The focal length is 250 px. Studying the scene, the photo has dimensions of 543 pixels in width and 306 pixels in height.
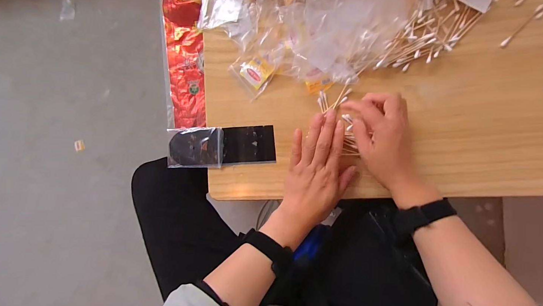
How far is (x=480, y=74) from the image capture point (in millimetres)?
368

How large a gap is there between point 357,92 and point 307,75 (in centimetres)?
7.9

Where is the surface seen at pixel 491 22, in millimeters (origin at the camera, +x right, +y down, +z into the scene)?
(310, -184, 365)

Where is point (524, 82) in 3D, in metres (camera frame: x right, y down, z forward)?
(0.356, -0.100, 0.364)

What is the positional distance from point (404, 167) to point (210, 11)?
0.38 meters

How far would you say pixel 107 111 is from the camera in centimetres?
101.5

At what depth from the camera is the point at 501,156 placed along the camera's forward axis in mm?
372

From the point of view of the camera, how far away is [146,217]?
1.586 feet

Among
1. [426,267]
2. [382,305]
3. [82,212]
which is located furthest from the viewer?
[82,212]

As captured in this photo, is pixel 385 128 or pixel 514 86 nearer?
pixel 385 128

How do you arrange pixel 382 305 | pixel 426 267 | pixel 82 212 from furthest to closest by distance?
pixel 82 212 > pixel 382 305 > pixel 426 267

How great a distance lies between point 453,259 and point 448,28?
31.3 cm

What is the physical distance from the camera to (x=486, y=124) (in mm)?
371

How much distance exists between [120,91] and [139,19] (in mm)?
292

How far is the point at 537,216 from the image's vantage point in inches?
28.91

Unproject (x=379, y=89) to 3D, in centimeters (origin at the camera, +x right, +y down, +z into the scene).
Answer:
(16.0, -9.5, 37.9)

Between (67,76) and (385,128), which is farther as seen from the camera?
(67,76)

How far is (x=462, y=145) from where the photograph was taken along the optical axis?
371mm

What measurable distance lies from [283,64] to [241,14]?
10.7 cm

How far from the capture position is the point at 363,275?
15.10 inches

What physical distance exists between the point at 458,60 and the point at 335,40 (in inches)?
6.98

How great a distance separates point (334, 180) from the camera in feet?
1.17

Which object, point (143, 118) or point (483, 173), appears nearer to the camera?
point (483, 173)
